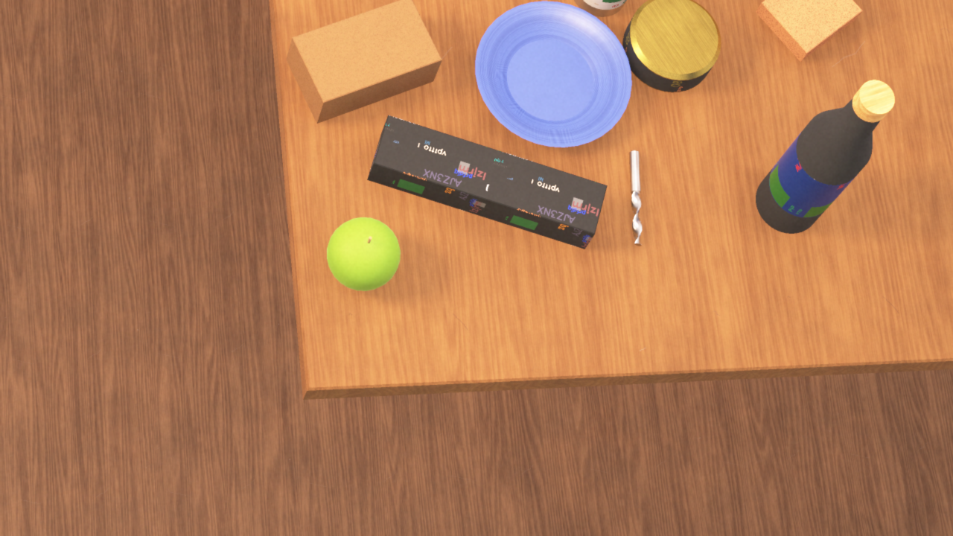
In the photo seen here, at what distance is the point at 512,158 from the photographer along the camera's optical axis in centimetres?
202.5

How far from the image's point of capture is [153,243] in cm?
293.9

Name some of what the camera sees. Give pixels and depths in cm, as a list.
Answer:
- plate [553, 74]: 210.0 cm
- box [363, 59]: 202.1 cm

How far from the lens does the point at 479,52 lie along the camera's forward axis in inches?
81.79

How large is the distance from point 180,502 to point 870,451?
2.926 ft

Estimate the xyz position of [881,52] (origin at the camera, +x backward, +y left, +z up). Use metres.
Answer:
(-2.179, -0.377, 0.201)

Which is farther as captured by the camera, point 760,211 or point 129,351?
point 129,351

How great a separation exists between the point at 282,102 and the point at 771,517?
1168 millimetres

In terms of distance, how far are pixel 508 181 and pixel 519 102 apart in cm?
9.9

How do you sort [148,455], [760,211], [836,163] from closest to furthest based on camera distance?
[836,163], [760,211], [148,455]

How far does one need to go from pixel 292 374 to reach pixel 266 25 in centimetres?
48.0

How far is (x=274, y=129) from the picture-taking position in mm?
3024

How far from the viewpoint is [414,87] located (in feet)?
6.79

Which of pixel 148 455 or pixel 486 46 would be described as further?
pixel 148 455

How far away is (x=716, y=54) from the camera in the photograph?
6.908 feet

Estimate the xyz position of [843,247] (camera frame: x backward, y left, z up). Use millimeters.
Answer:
(-2101, -330, 18)

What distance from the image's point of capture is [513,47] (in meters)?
2.10

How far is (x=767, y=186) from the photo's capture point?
2066 mm
